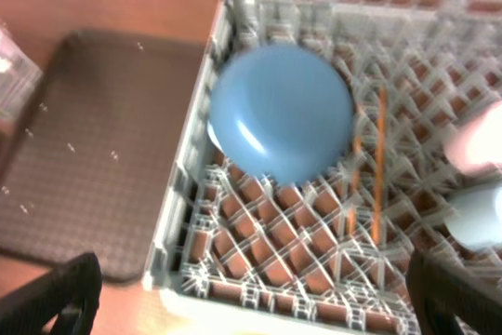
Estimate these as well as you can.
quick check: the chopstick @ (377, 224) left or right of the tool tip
I'd say right.

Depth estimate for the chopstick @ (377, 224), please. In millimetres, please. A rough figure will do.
About 403 mm.

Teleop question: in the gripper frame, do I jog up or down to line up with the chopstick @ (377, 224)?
Move the gripper down.

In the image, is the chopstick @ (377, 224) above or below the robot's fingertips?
In the image, the chopstick @ (377, 224) is above the robot's fingertips.

